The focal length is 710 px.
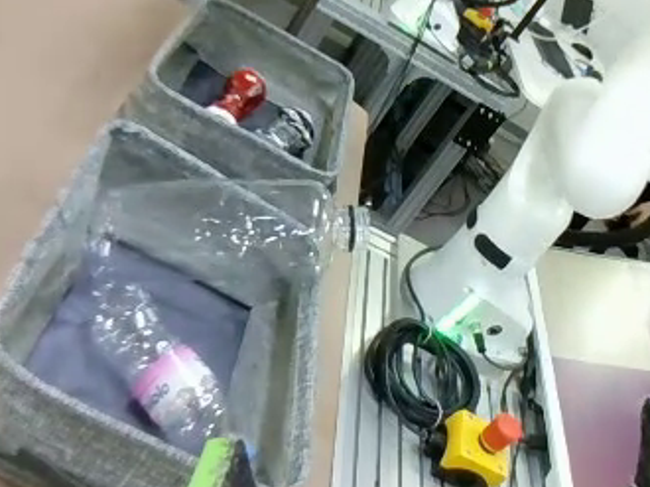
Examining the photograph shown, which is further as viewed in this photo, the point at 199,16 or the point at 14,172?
the point at 199,16

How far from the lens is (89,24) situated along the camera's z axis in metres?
0.85

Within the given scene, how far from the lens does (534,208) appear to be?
0.88m

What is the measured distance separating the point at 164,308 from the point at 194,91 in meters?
0.35

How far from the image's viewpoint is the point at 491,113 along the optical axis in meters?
2.12

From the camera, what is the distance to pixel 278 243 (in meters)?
0.63

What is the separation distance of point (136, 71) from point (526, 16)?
164.6cm

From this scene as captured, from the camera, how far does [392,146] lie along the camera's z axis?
89.98 inches

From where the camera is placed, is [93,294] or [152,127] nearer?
[93,294]

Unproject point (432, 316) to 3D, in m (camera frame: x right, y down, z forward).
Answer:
(0.149, 0.102, 0.990)

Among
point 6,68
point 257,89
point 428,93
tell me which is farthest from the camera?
point 428,93

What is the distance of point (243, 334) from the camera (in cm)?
62.4

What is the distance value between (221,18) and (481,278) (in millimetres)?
490

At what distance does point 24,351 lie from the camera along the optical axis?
485 millimetres

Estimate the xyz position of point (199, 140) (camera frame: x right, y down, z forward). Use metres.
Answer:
(-0.125, -0.101, 0.698)

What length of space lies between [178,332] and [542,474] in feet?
1.87

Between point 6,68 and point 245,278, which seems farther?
point 6,68

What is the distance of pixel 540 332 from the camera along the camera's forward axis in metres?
1.04

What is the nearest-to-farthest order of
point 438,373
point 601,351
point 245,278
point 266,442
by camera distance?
1. point 266,442
2. point 245,278
3. point 438,373
4. point 601,351

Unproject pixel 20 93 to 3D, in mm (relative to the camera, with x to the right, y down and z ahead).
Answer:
(-324, -155, 698)

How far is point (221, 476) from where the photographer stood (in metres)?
0.12

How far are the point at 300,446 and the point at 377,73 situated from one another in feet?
5.54

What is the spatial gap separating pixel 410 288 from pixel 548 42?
1.61 meters
